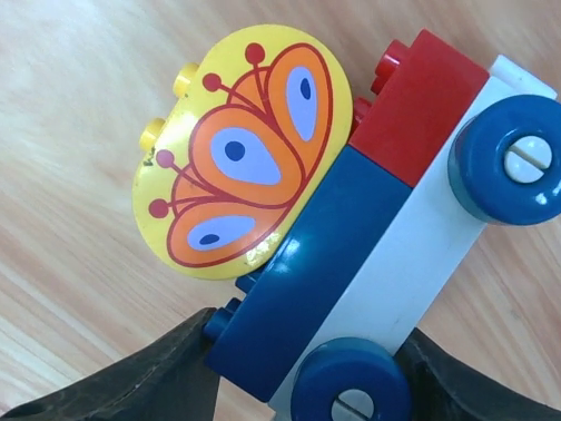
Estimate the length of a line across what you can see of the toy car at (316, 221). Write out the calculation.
Actual size: about 9.3 cm
Endpoints: (211, 368), (444, 43)
Apparent size = sqrt((444 - 211)^2 + (368 - 43)^2) = 400 px
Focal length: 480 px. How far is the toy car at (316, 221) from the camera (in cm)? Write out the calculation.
Depth = focal length * actual size / apparent size = 480 * 9.3 / 400 = 11.2 cm
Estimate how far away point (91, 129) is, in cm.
14.4
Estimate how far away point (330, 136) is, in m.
0.109
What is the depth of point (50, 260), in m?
0.159
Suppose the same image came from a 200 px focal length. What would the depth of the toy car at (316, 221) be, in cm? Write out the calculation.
Depth = focal length * actual size / apparent size = 200 * 9.3 / 400 = 4.7 cm
